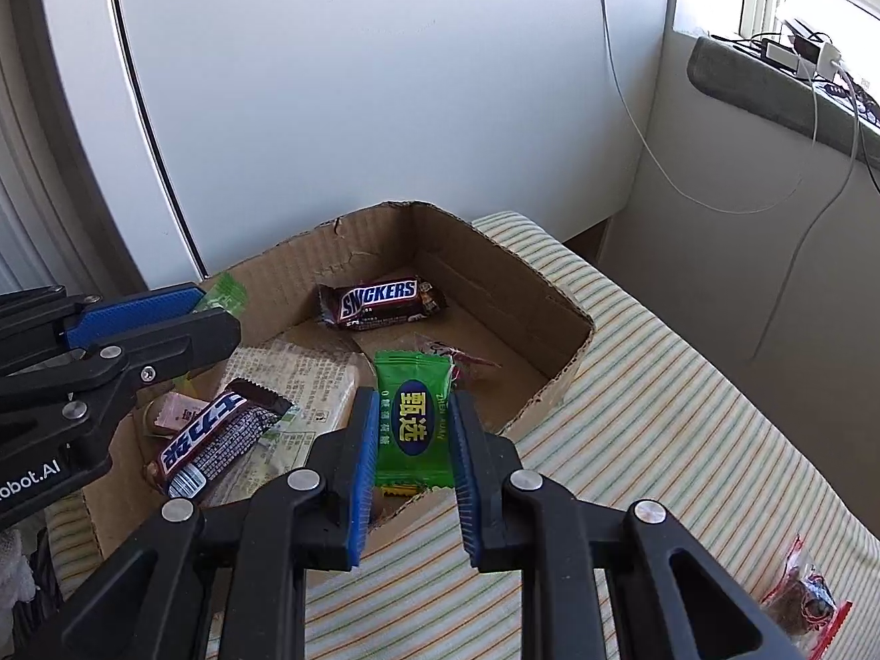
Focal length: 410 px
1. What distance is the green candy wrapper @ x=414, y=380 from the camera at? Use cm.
12.4
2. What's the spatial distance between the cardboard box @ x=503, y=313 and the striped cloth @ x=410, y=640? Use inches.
7.7
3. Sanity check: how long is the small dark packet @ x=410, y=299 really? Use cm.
8.2
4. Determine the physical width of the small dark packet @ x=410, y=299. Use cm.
2.8
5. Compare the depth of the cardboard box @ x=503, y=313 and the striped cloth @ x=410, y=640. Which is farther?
cardboard box
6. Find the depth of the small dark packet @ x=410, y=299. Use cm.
26.4
